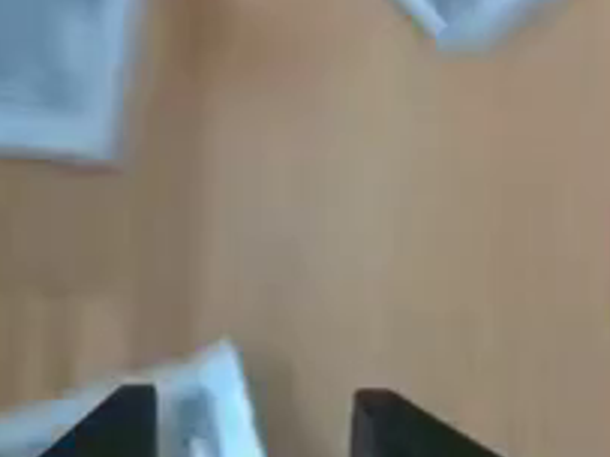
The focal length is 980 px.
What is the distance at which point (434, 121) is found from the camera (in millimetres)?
185

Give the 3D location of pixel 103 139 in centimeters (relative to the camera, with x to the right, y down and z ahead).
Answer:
(-3.8, -1.6, 17.9)

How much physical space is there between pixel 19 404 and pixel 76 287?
0.023 meters

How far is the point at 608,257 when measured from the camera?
179 mm

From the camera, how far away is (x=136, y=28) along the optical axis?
18.7 centimetres

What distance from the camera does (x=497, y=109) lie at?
7.37 inches

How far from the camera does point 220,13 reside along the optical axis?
18.9 centimetres

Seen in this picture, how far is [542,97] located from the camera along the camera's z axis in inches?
7.42

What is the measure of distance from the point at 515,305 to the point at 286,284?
0.040m

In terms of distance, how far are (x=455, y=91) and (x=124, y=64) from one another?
0.062 meters

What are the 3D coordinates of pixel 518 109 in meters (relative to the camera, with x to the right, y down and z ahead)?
(0.039, -0.022, 0.187)

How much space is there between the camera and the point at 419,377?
170 mm

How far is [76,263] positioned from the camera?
0.171 metres

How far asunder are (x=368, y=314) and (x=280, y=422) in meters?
0.024

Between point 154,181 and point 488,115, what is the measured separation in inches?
2.47

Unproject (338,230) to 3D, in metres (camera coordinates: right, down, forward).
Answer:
(0.005, 0.000, 0.177)

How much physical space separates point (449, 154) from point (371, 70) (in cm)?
2.2

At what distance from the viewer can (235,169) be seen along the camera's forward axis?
0.179m
